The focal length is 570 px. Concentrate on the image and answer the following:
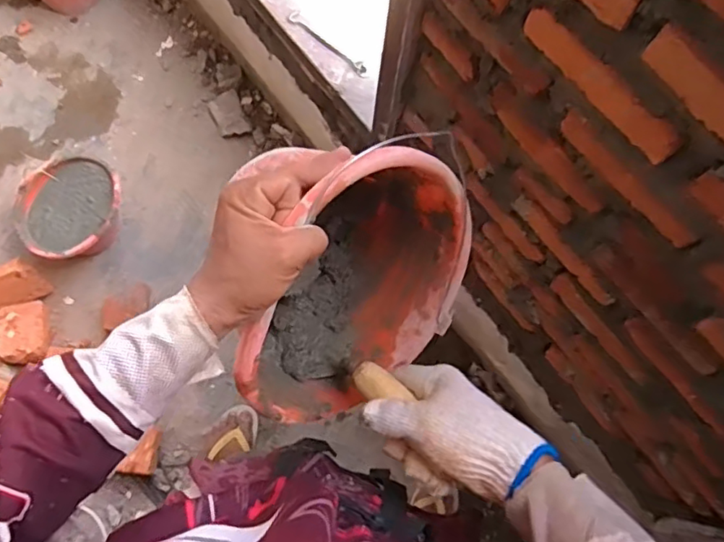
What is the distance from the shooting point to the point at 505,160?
0.78 m

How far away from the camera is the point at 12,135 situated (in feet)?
5.06

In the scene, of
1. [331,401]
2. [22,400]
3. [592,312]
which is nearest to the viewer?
[22,400]

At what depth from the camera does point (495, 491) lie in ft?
1.38

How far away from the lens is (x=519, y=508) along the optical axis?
403 millimetres

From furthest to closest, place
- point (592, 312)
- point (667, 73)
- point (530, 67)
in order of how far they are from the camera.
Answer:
1. point (592, 312)
2. point (530, 67)
3. point (667, 73)

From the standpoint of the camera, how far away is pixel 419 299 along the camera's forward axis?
0.56m

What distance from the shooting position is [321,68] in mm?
1131

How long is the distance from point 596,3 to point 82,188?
1.23 metres

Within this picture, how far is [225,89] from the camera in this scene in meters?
1.61

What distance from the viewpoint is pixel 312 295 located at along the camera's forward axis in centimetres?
56.4

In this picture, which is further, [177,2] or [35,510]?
[177,2]

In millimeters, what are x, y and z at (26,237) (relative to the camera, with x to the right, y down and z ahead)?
(-811, -80, 1342)

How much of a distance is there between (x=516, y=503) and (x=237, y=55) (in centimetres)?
153.4

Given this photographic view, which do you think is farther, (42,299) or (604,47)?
(42,299)

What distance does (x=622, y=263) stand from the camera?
0.70 m

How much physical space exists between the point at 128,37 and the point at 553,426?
157.8 cm

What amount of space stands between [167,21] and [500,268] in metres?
1.30

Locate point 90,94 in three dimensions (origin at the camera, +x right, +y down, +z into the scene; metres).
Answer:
(-0.780, -0.507, 1.595)

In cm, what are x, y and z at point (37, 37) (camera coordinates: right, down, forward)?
(-96.8, -69.9, 164.6)

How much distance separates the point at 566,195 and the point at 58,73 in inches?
59.97

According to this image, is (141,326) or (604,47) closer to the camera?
(141,326)

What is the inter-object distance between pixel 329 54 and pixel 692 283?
2.595 ft
